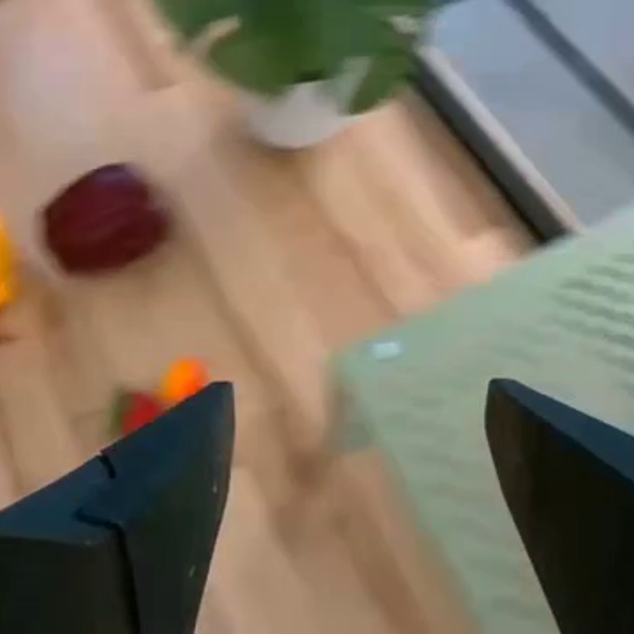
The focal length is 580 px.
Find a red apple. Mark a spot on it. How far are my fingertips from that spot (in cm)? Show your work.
Where the fingertips would meet: at (375, 411), depth: about 10.9 cm
Red apple: at (104, 217), depth: about 36.9 cm
Ahead = object depth - fingertip depth = 36.9 - 10.9 = 26.0 cm
Right of the fingertips: about -14.9 cm
Down from the fingertips: about -8.0 cm
Total distance = sqrt(ahead^2 + right^2 + down^2) = sqrt(26.0^2 + (-14.9)^2 + (-8.0)^2) = 31.0 cm
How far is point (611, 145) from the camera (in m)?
1.53
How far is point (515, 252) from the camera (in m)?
0.44
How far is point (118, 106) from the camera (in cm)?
48.1
